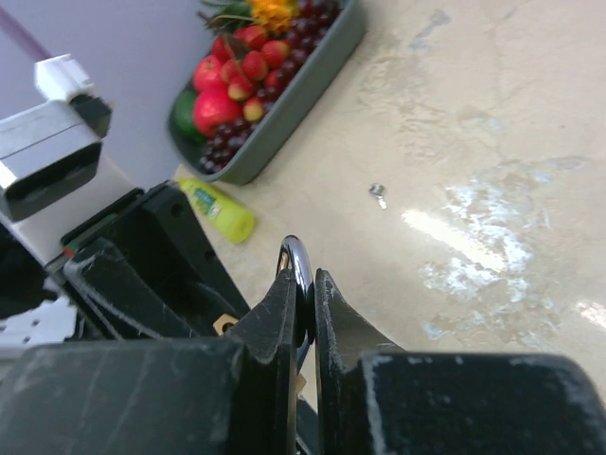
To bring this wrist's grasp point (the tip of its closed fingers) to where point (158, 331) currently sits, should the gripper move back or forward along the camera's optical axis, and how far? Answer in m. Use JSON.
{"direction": "forward", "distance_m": 0.035}

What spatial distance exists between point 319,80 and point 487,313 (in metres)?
0.36

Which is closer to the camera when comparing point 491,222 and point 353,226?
point 491,222

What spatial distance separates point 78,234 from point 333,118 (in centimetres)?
38.4

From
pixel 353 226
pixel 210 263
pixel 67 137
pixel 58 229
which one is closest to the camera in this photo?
pixel 67 137

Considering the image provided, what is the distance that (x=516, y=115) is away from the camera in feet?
1.18

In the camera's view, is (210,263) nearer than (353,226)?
Yes

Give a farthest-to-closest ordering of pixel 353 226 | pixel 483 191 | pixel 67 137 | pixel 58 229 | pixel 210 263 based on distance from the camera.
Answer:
pixel 353 226
pixel 483 191
pixel 210 263
pixel 58 229
pixel 67 137

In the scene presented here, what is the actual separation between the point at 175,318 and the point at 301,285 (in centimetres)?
9.6

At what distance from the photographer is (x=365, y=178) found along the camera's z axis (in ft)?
1.44

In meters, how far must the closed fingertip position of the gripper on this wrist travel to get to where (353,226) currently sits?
0.29

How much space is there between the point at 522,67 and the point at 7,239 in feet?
1.48

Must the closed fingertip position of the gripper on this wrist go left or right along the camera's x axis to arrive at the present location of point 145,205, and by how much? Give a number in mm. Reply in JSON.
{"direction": "left", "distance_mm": 85}

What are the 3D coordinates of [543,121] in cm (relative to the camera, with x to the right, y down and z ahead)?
(21.6, -10.4, 34.3)

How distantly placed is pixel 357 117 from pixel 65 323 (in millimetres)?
393

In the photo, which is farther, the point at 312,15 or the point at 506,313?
the point at 312,15

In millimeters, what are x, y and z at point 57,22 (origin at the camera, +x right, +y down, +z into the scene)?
(-358, -298, 521)

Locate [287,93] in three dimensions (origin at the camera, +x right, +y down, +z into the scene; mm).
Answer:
(-29, -177, 471)

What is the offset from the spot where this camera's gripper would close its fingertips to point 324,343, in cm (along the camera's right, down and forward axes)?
(0.4, 0.5, -7.1)

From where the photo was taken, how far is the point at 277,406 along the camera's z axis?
56 mm

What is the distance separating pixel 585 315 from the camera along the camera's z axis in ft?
0.92

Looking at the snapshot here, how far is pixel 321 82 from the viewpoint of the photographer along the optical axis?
1.655 feet

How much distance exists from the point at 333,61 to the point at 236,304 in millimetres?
398

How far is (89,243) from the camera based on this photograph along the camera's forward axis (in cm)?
17.6

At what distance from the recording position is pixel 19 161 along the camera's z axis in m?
0.14

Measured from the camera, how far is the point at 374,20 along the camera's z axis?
0.51 metres

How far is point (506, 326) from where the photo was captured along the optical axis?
31.0 cm
